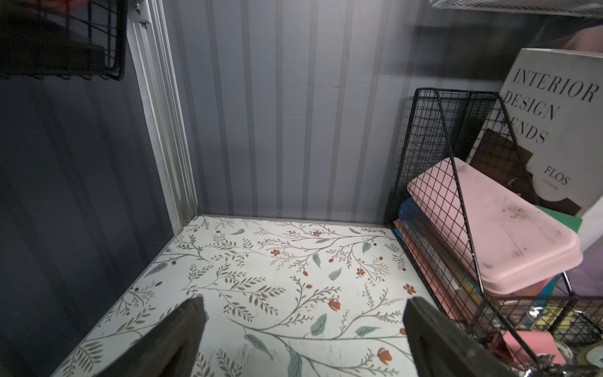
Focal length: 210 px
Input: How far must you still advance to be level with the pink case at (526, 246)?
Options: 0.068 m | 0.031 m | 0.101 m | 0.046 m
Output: 0.101 m
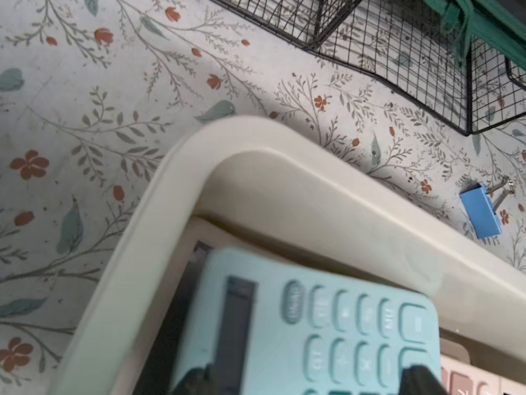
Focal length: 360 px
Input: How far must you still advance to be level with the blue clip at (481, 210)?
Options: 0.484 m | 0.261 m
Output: 0.261 m
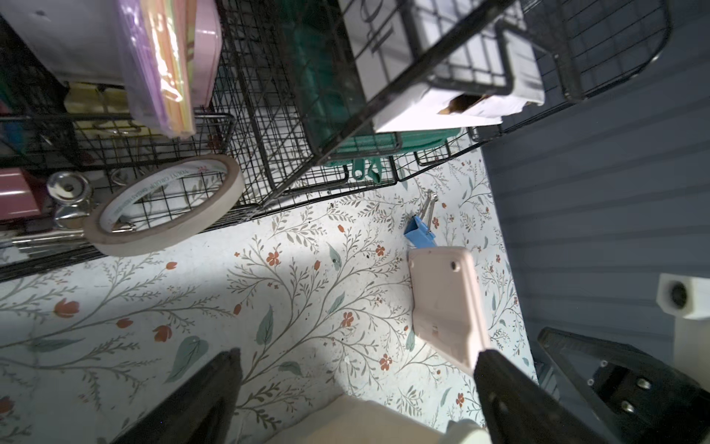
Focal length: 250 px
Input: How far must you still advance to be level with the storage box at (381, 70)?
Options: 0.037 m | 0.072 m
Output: 0.072 m
